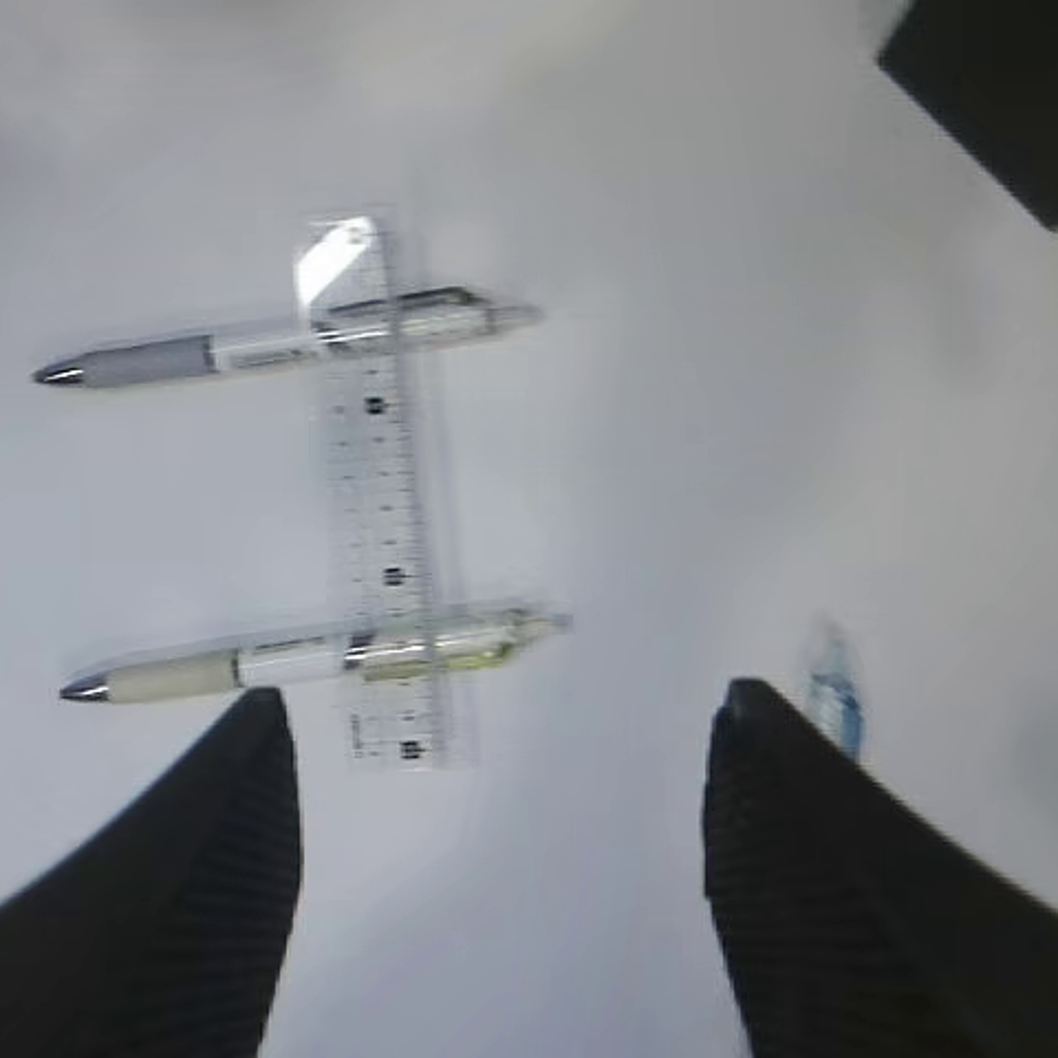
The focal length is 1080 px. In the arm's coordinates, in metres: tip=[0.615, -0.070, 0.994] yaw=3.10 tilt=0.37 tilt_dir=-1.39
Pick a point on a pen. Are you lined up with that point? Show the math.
Pen: pixel (470, 640)
Spot straight below the gripper: (539, 526)
Gap right in the image: about -0.020 m
Gap up in the image: about -0.032 m
Image right, in the arm's axes = (cos(yaw), sin(yaw)) = (cos(3.10), sin(3.10)) = (-0.999, 0.042)
Image up, in the arm's axes = (-sin(yaw), cos(yaw)) = (-0.042, -0.999)
Move = gap right * image right + gap up * image up = -0.020 * (-0.999, 0.042) + (-0.032) * (-0.042, -0.999) = (0.021, 0.031) m
Goal = tip + move = (0.615, -0.070) + (0.021, 0.031) = (0.636, -0.039) m
Distance to move = sqrt(0.021^2 + 0.031^2) = 0.037 m
Lined up (within 0.02 m)? 0.037 >= 0.02, so no
